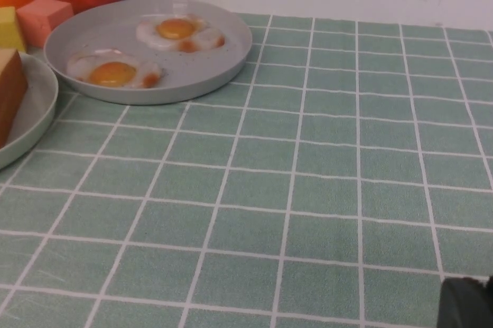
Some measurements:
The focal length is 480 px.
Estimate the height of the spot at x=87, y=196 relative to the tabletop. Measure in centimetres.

~0.0 centimetres

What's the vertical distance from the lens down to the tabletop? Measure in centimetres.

~22.7 centimetres

